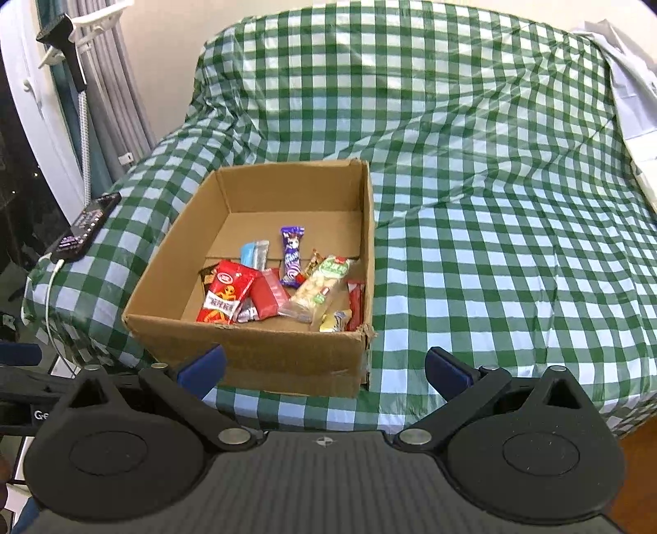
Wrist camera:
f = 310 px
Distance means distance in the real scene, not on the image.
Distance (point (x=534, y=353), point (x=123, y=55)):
137 cm.
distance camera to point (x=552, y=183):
59 cm.
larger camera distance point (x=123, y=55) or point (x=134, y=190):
Point (x=123, y=55).
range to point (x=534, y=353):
33 cm.
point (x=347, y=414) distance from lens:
33 cm.
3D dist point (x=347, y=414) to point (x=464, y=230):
39 cm.
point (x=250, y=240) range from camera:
52 cm.
